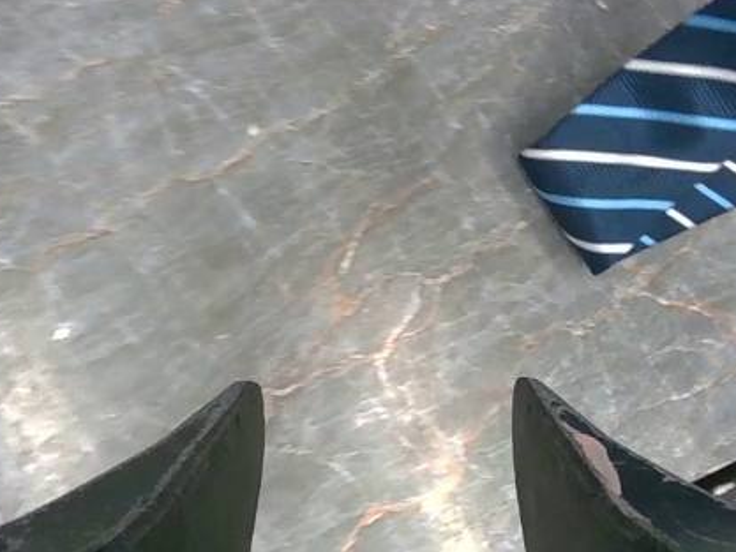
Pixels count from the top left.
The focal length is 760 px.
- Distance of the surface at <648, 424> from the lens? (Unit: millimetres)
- 345 millimetres.
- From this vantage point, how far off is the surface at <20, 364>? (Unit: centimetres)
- 28.1 centimetres.
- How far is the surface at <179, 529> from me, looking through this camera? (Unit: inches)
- 3.5 inches.
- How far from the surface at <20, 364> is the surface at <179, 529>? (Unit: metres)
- 0.219 metres.
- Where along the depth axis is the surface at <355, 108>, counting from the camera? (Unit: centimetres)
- 31.4 centimetres.
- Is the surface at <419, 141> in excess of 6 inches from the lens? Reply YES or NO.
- YES.
